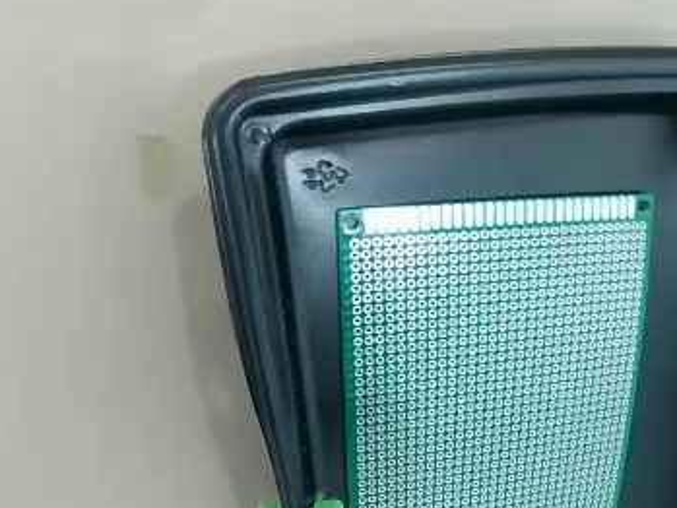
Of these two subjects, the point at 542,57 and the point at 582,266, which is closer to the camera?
the point at 542,57

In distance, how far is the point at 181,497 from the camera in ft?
0.509

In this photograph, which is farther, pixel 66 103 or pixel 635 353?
pixel 635 353

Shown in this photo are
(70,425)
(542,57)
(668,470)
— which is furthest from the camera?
(668,470)

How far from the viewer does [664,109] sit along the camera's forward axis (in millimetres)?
148

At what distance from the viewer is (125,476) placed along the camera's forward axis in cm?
15.0

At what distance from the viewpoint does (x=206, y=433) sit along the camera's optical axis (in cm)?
15.3

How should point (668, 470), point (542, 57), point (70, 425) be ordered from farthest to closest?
point (668, 470) > point (70, 425) > point (542, 57)

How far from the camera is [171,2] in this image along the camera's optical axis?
0.430 feet

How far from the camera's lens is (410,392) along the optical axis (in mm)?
151

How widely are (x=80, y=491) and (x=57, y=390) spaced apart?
0.026 m

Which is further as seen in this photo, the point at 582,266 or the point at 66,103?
the point at 582,266

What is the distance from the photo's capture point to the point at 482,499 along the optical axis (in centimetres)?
16.2

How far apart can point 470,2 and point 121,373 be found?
0.111 metres

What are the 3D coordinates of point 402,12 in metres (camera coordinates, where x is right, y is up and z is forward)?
(0.014, 0.052, 0.144)

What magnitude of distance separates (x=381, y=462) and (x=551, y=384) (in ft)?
0.144

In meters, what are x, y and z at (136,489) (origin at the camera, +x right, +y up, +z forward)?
(-0.047, -0.054, 0.152)

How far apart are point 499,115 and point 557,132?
0.015 m

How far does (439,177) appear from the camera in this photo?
14.2cm

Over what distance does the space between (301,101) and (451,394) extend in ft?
0.244

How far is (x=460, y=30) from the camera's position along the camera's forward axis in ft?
0.485

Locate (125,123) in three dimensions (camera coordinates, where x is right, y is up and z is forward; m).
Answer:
(-0.042, 0.027, 0.134)

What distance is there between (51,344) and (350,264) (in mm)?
65
